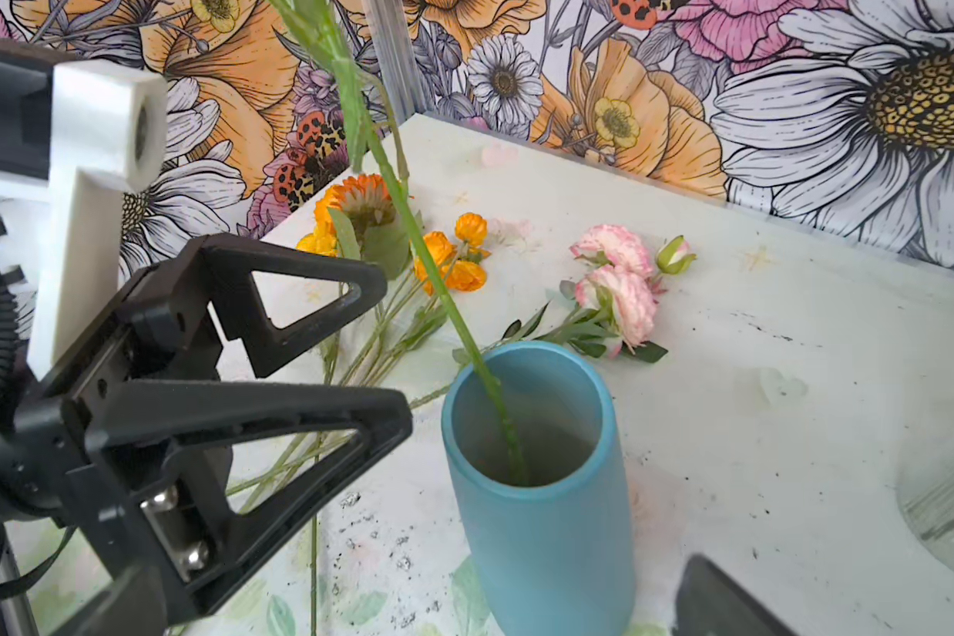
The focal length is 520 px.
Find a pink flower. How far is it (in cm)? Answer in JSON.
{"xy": [610, 246], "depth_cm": 48.2}
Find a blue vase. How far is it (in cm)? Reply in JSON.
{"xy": [549, 531], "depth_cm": 20.5}
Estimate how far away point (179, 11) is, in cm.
58.7
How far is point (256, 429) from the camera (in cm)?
13.7
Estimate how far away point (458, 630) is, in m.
0.361
